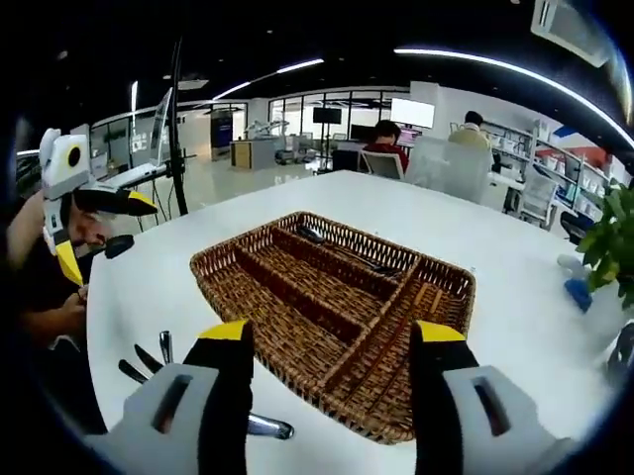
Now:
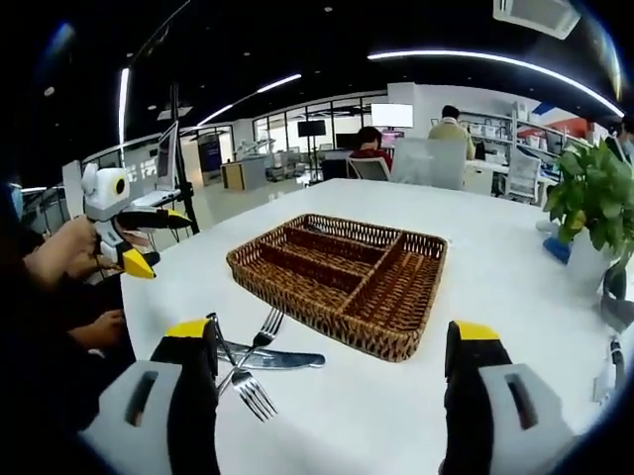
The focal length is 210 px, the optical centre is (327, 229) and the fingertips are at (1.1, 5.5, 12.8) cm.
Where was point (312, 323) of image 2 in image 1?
[282, 379]
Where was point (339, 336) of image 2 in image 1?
[316, 405]
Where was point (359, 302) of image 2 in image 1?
[350, 361]
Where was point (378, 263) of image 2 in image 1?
[387, 306]
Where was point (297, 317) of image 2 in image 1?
[264, 363]
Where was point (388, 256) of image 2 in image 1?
[400, 294]
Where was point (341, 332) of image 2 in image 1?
[319, 402]
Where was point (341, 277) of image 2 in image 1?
[331, 318]
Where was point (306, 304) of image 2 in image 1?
[274, 361]
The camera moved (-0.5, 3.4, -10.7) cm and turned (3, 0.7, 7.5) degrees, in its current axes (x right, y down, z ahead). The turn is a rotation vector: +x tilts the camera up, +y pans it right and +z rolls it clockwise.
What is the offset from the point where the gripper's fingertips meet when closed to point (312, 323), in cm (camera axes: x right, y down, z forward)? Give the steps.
Match in image 1: (282, 379)
Lens distortion: too large to triangulate
Depth ≈ 26.1 cm
Right of the camera ≈ -2.1 cm
Down from the camera ≈ 12.5 cm
From the fingertips = (right, down, depth) - fingertips = (-2.1, 12.5, 26.1) - (1.1, 5.5, 12.8) = (-3.2, 7.0, 13.3) cm
If I closed now, would that point be between the fingertips? no
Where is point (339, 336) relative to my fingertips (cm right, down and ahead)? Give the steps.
Match in image 1: (316, 405)
Lens distortion: too large to triangulate
Depth ≈ 24.0 cm
Right of the camera ≈ 1.4 cm
Down from the camera ≈ 13.6 cm
From the fingertips = (right, down, depth) - fingertips = (1.4, 13.6, 24.0) - (1.1, 5.5, 12.8) = (0.3, 8.1, 11.2) cm
If I closed now, would that point be between the fingertips? no
